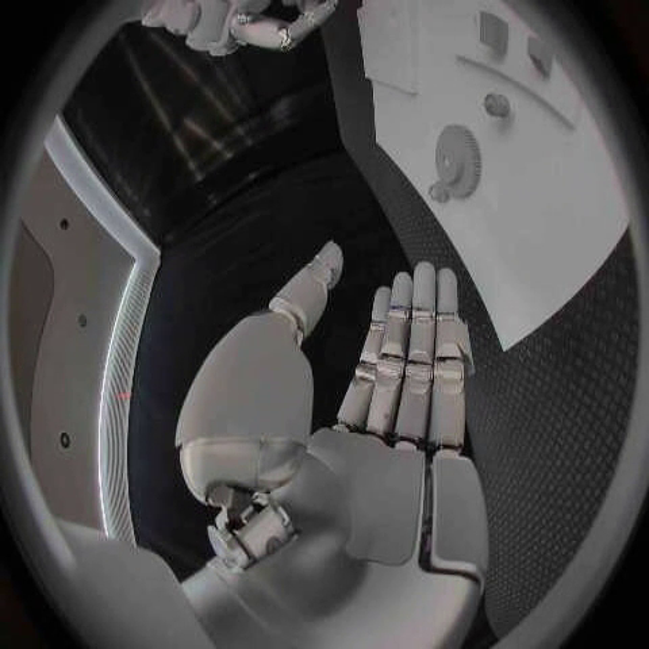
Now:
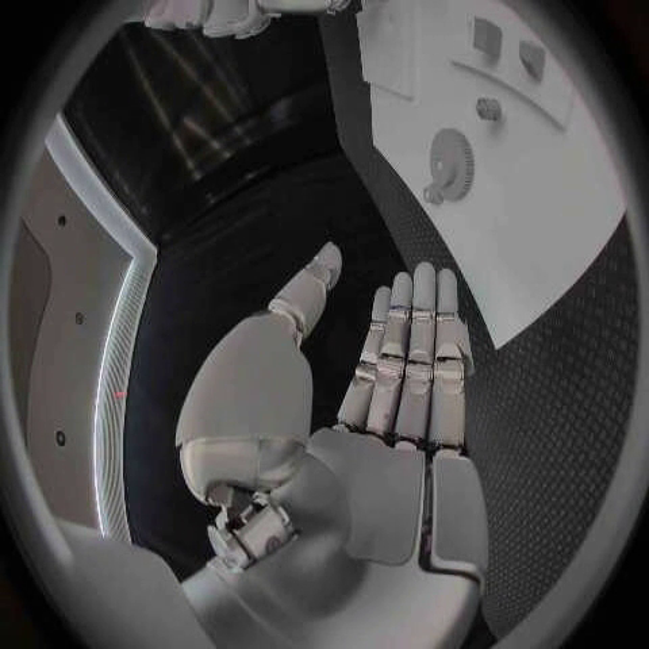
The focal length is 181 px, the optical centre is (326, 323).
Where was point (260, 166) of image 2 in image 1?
[262, 166]
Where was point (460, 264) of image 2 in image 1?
[467, 263]
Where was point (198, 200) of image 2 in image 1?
[200, 201]
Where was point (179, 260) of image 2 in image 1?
[181, 261]
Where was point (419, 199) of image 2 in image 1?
[424, 197]
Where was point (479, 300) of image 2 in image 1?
[486, 301]
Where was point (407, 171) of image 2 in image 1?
[412, 168]
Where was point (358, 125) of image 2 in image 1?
[361, 122]
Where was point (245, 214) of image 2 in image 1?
[247, 214]
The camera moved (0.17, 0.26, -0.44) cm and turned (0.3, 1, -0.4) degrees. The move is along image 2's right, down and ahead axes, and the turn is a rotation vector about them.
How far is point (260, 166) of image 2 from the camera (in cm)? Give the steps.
Match in image 1: (262, 166)
Lens distortion: too large to triangulate
Depth by eye ≈ 118.0 cm
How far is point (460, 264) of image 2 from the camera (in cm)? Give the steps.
Match in image 1: (467, 263)
Lens distortion: too large to triangulate
Depth by eye ≈ 17.5 cm
